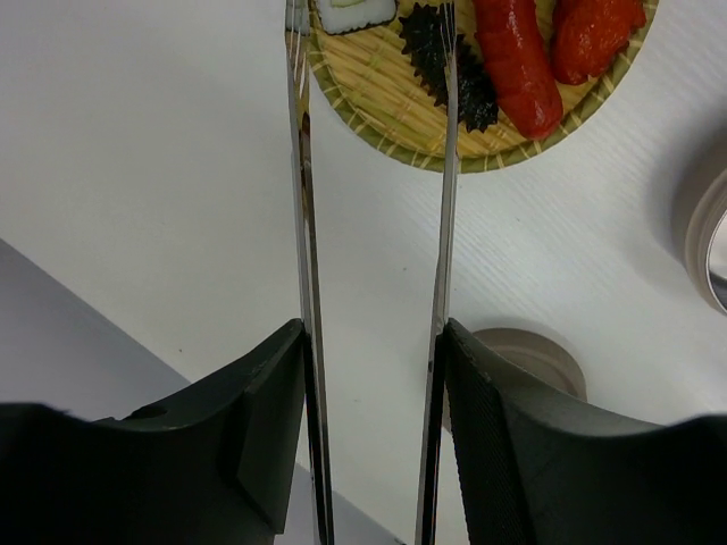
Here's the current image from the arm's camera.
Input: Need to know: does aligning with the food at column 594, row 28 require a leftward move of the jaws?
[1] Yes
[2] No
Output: 2
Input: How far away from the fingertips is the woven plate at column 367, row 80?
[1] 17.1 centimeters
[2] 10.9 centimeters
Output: 1
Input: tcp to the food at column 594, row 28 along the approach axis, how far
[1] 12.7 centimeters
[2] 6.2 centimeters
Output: 1
